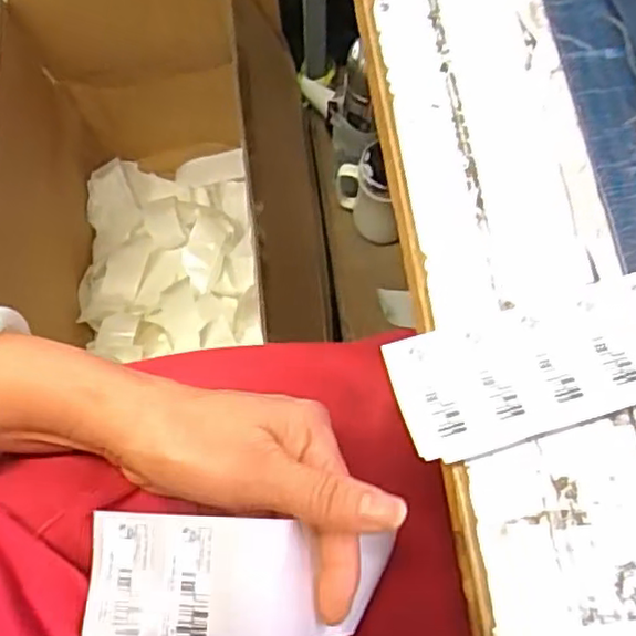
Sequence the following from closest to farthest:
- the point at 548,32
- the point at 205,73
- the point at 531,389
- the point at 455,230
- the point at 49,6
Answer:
the point at 531,389
the point at 455,230
the point at 548,32
the point at 49,6
the point at 205,73

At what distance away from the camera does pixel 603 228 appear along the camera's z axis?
349 mm

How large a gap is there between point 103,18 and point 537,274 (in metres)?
0.805

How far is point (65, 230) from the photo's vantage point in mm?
1141

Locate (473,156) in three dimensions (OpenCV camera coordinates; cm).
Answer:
(7.6, -7.8, 36.8)

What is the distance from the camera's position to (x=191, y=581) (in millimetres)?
275

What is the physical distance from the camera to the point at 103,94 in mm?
1066

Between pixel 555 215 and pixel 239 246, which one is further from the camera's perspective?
pixel 239 246

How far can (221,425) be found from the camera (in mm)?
286

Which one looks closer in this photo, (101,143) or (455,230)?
(455,230)

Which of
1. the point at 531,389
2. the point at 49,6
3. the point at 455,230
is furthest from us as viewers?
the point at 49,6

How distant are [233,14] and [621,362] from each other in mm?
783

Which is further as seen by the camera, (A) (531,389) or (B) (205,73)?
(B) (205,73)

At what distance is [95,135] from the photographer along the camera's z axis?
1.121m

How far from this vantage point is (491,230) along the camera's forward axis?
0.349m

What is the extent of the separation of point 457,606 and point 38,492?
8.80 inches

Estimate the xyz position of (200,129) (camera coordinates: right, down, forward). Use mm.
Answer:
(-183, -290, 1162)

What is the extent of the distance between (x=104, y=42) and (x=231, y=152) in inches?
10.85

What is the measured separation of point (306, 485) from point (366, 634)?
0.136m

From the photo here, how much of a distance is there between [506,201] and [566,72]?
3.35 inches

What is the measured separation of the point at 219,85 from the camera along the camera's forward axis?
1.072m

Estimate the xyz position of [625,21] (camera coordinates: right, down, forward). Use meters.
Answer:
(0.155, -0.148, 0.388)

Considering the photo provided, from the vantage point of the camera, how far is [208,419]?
0.288 m
